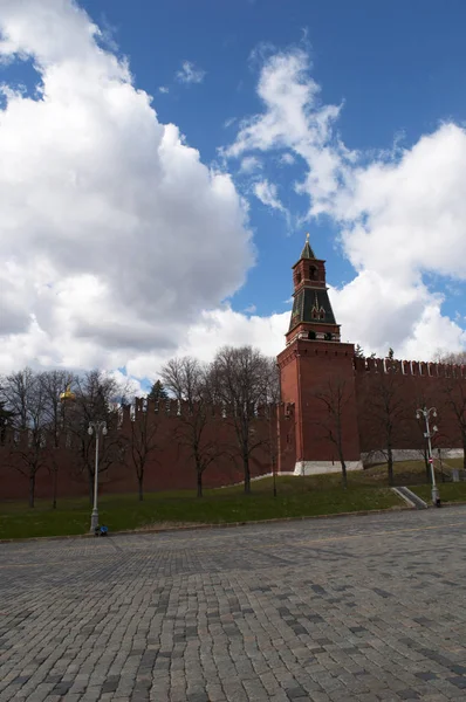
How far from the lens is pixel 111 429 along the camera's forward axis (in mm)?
40156

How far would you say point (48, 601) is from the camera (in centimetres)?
754

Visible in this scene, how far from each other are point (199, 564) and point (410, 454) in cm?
4285

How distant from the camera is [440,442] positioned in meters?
50.6

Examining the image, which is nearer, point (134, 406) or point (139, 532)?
point (139, 532)

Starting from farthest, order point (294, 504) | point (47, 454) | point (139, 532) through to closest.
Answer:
point (47, 454), point (294, 504), point (139, 532)

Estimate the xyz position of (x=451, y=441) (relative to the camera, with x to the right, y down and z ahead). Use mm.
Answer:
(22502, 9351, 51594)

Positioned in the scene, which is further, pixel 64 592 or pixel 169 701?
pixel 64 592

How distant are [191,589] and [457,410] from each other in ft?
146

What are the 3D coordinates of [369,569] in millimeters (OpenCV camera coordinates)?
(2299, 3680, 8438)

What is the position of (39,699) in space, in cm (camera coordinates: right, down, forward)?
(-151, 271, 390)

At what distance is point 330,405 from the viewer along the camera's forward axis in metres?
45.3

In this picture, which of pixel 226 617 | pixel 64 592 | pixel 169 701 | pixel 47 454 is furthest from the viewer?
pixel 47 454

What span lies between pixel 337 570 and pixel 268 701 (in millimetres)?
5260

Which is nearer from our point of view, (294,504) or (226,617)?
(226,617)

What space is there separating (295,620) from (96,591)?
3.96 m

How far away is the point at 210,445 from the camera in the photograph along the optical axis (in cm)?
4209

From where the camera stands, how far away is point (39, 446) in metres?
37.4

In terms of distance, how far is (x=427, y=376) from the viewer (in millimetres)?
53000

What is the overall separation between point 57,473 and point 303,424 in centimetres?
2134

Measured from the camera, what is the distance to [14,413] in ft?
153

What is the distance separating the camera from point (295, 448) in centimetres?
4616

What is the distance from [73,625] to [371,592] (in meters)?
3.83
